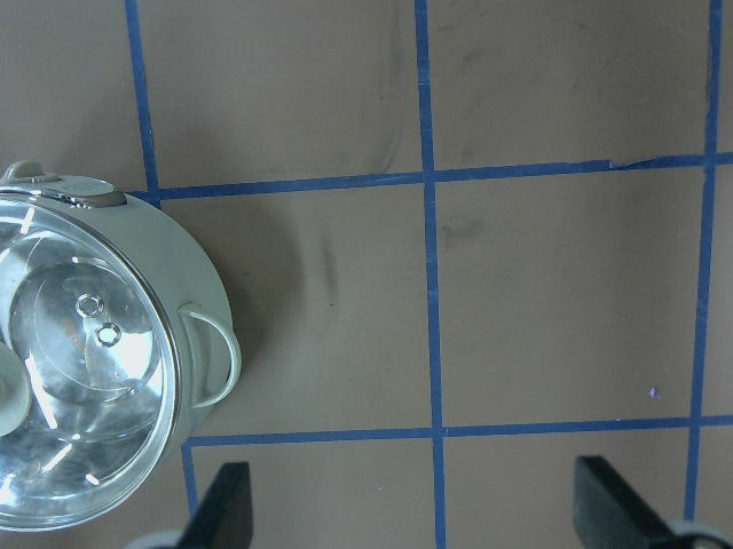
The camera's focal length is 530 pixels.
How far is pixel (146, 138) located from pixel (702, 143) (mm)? About 480 mm
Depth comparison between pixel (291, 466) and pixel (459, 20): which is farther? Pixel (291, 466)
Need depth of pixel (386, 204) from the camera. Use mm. About 468 mm
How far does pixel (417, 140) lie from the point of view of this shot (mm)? About 457 mm
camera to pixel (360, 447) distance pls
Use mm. About 511 mm
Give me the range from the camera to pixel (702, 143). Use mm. About 447 mm
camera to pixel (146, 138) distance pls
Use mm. About 465 mm
